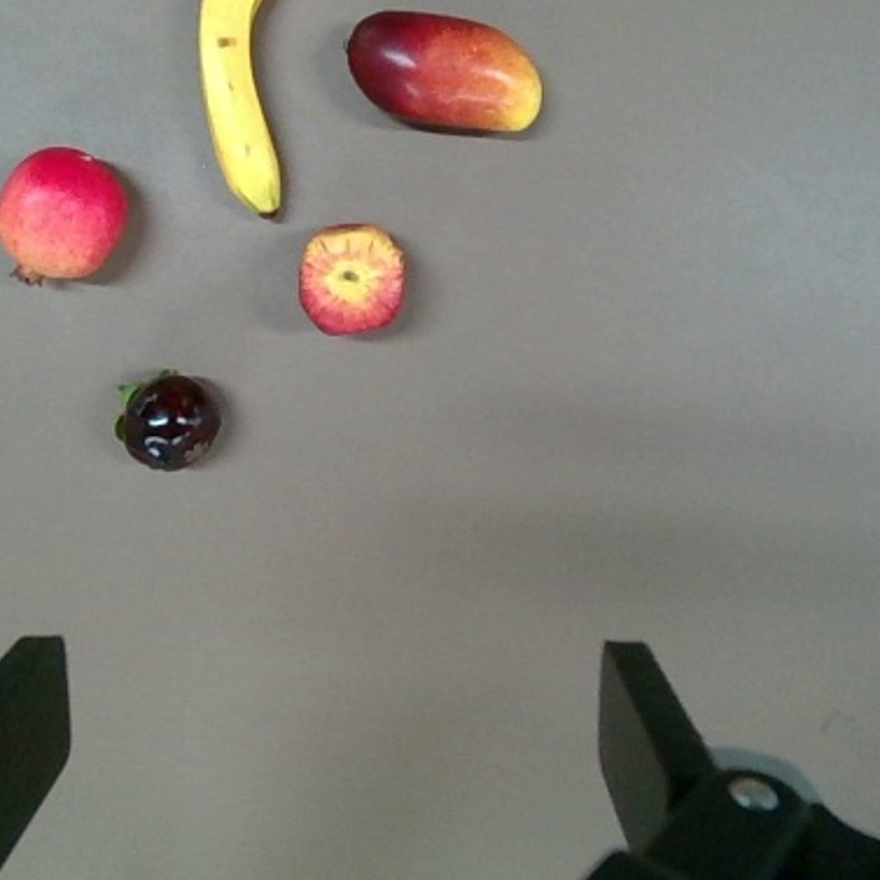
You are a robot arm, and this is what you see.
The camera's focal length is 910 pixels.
Which vertical direction in the frame gets the red fruit at (64, 206) over to the small dark fruit at (166, 428)?
=> down
Compared with 30 millimeters, is the small dark fruit at (166, 428) wider? True or false?
=> True.
Does the small dark fruit at (166, 428) have to shift right or left so it's in the horizontal middle of the photo?
=> right
